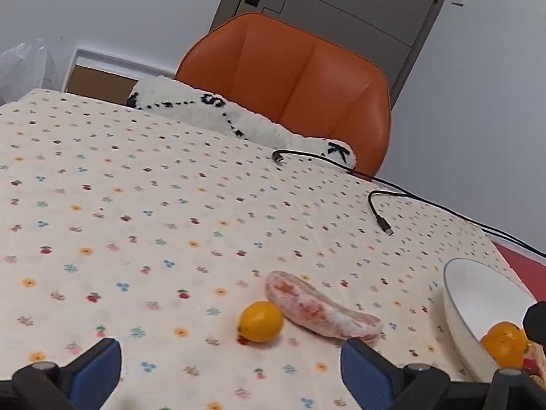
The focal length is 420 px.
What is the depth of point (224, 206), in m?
0.362
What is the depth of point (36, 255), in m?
0.231
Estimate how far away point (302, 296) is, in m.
0.263
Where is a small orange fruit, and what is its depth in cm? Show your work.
Pixel: (260, 320)
Opposite edges: (251, 341), (271, 302)
Apparent size = √((271 - 251)² + (341 - 302)²) = 44 px
Real size ≈ 2.5 cm
Distance from the camera = focal length × real size / apparent size = 420 × 2.5 / 44 = 23.9 cm
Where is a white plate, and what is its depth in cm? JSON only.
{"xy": [479, 297], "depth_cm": 37.3}
